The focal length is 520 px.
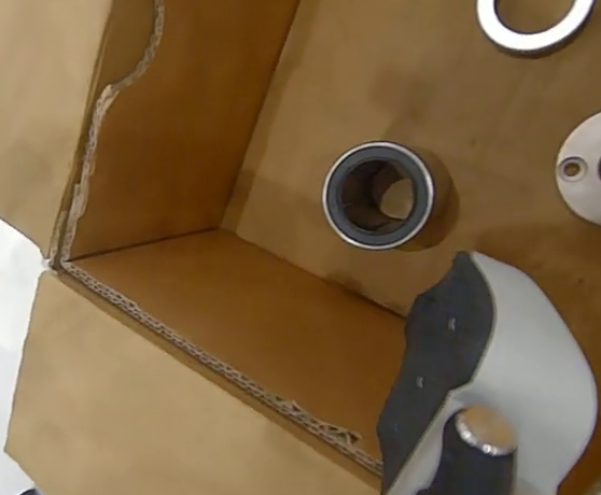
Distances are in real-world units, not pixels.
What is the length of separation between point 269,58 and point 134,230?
0.14 metres

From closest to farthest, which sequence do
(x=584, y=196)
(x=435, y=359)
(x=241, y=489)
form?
(x=435, y=359), (x=241, y=489), (x=584, y=196)

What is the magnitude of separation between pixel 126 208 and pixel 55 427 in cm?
12.1

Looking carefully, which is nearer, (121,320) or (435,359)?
(435,359)

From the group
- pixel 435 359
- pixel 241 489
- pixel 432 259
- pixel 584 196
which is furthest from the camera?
pixel 432 259

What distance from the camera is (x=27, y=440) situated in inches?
9.89

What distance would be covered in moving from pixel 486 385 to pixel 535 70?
0.821ft

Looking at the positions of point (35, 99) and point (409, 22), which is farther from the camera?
point (409, 22)

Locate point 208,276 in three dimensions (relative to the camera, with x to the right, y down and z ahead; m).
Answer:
(-0.054, 0.016, 0.285)

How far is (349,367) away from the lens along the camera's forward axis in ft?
0.81

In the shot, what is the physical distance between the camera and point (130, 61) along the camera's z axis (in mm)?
222

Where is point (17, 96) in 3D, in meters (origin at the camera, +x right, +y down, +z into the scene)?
(-0.136, -0.074, 0.227)

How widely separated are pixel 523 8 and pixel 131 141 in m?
0.21

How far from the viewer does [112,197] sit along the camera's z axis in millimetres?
248

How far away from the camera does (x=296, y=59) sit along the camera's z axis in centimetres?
33.3

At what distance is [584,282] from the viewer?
0.29 m

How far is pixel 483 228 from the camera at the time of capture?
0.31 m

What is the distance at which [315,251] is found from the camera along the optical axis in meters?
0.35

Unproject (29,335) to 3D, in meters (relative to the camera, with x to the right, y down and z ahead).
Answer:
(-0.140, 0.045, 0.242)

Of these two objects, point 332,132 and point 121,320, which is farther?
point 332,132

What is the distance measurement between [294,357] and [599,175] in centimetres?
16.7

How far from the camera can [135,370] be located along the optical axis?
0.22m

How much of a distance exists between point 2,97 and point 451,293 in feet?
0.76
